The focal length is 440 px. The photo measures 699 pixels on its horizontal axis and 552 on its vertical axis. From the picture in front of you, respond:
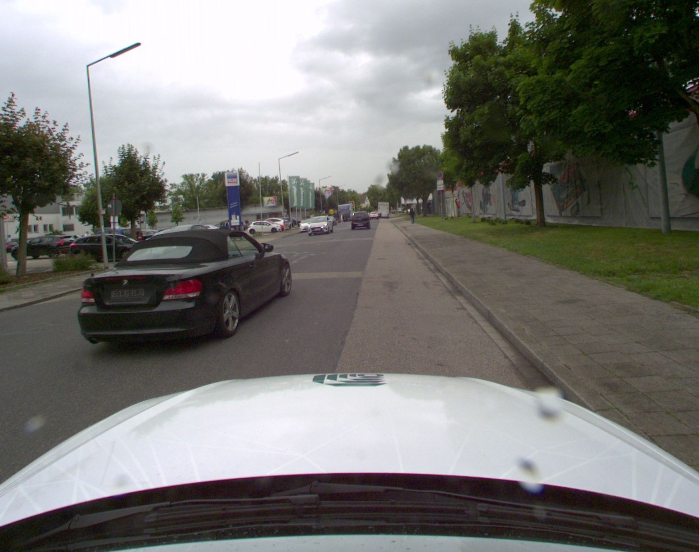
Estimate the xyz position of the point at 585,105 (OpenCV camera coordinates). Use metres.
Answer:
(6.53, -4.67, 11.58)

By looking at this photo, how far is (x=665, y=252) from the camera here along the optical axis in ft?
29.8

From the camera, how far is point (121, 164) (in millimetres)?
25170

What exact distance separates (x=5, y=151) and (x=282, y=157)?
34978mm

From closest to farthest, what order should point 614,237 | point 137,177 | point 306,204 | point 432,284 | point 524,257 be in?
point 432,284, point 524,257, point 614,237, point 137,177, point 306,204

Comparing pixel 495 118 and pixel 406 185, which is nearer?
pixel 495 118

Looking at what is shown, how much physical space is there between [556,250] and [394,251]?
6.60 m

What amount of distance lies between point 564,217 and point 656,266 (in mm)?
14666

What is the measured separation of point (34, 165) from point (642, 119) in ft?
62.4

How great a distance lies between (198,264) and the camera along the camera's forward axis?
5218 mm

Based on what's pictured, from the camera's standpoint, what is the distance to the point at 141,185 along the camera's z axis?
24340 mm

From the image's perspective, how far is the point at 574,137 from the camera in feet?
32.4

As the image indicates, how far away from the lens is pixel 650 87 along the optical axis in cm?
913

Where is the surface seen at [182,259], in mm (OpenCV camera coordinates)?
(-1960, -204, 5118)

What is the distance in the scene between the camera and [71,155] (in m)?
16.5

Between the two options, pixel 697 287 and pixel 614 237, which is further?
pixel 614 237

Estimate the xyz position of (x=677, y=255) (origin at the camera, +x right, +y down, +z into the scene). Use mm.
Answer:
(6255, -424, 8467)

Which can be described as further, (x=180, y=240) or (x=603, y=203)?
(x=603, y=203)

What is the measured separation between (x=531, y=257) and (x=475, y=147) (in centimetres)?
945

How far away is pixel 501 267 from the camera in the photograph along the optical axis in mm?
9814

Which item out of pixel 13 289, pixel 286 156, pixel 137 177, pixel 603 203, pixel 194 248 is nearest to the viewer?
pixel 194 248

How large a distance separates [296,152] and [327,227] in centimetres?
1677

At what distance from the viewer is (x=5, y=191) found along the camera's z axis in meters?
15.2
